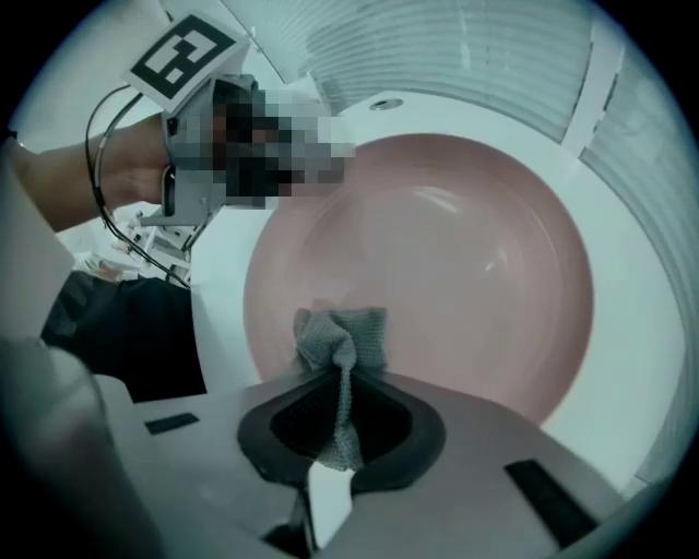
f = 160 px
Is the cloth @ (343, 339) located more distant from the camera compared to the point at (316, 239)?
No
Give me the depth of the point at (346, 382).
97 mm
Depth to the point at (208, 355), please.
175 mm
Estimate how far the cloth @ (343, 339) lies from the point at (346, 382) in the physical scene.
29 mm
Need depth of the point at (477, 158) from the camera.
100 mm
